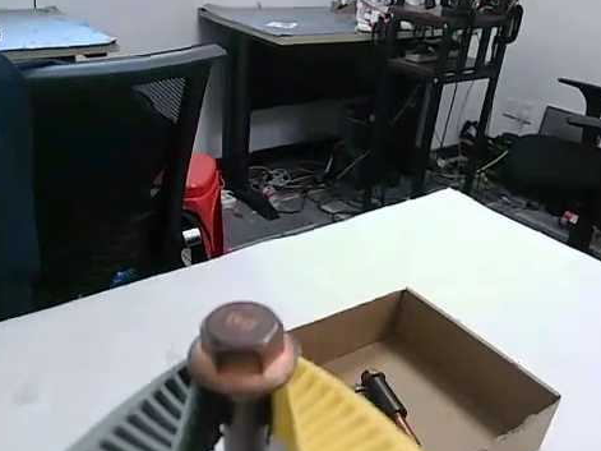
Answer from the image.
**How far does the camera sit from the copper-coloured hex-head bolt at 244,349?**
10.7 cm

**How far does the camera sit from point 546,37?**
245.1 cm

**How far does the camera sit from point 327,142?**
280.7 cm

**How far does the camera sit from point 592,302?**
59.1 cm

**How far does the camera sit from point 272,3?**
243.0 cm

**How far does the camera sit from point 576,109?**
241.4 cm

